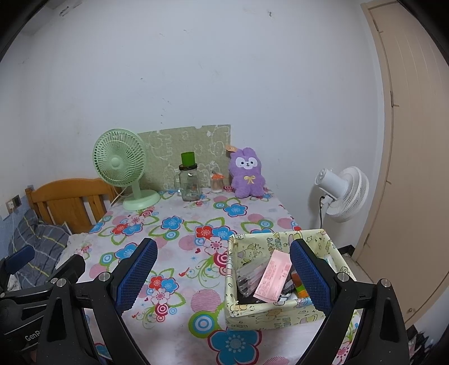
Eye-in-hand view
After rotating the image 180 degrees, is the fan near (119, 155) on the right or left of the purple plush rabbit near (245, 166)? Right.
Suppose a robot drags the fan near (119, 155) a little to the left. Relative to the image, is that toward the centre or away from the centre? Away from the centre.
